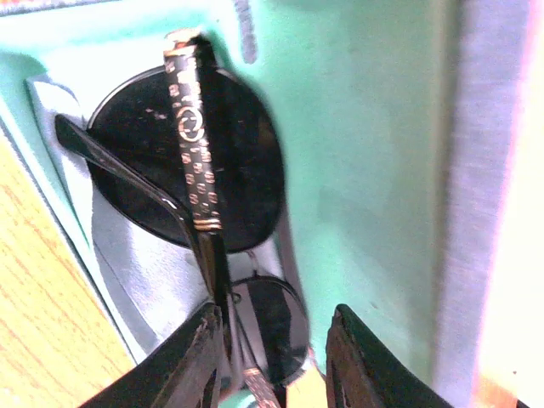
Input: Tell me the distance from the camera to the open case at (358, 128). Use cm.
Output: ~8.7 centimeters.
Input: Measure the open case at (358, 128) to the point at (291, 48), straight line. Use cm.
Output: ~2.8 centimeters.
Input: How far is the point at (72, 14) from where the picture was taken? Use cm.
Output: ~7.3 centimeters.
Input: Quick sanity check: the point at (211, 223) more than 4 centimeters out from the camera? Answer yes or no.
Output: Yes.
